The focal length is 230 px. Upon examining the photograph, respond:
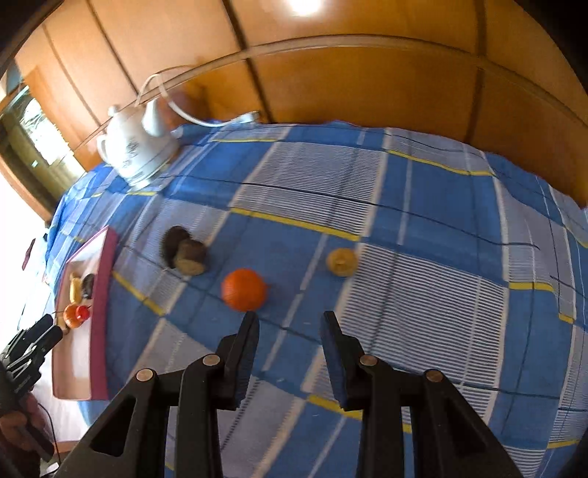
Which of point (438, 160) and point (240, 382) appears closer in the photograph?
point (240, 382)

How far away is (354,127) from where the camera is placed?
12.64 inches

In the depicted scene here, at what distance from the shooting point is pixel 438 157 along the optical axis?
25.0 cm

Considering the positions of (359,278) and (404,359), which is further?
(359,278)

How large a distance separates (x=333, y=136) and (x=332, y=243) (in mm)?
199

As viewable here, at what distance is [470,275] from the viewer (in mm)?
169

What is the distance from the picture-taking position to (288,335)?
189mm

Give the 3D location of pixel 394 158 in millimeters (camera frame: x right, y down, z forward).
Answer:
(143, -134, 264)

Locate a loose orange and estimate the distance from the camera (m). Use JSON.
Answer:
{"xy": [243, 289], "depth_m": 0.187}

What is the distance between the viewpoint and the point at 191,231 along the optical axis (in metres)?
0.28

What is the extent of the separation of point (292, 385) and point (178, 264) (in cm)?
16.7

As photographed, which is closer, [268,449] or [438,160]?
[268,449]

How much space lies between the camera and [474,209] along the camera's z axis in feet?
0.66

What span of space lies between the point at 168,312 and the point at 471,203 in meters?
0.38

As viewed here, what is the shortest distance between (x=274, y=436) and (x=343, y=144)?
1.190 ft

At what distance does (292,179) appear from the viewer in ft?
0.93

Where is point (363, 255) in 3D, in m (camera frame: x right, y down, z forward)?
(0.072, -0.001, 0.210)

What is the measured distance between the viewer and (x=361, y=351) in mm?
86
